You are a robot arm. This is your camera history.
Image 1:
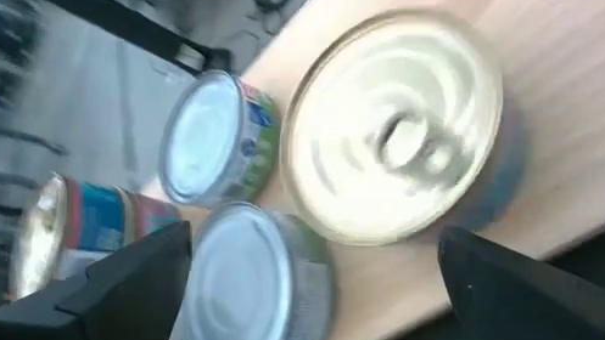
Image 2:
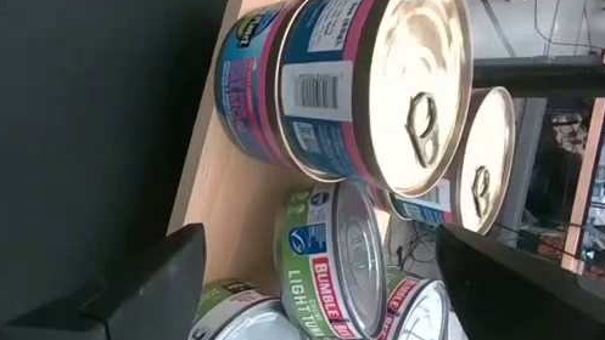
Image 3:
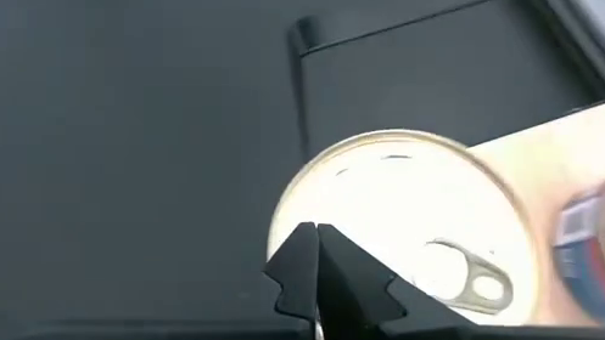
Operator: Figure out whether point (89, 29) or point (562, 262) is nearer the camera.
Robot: Point (562, 262)
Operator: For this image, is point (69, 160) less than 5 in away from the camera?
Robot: No
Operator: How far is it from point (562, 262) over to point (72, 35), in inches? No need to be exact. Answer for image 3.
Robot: 15 in
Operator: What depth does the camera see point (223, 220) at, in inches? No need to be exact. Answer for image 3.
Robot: 10 in
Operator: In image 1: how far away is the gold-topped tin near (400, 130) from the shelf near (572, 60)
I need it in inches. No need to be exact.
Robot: 3 in
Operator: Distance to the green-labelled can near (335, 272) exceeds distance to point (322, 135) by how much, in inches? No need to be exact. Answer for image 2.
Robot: 1 in
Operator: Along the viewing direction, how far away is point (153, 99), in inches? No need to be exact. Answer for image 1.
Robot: 88 in
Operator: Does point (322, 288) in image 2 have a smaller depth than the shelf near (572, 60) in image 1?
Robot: No
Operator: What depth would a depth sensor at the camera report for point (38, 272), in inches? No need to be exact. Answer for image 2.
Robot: 7 in
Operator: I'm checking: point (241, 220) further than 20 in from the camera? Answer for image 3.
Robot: No
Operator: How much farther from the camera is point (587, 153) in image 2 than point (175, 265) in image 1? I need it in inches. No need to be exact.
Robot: 75 in
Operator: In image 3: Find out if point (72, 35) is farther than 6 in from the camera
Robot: Yes
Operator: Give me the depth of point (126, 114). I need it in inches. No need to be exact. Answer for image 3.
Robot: 12 in
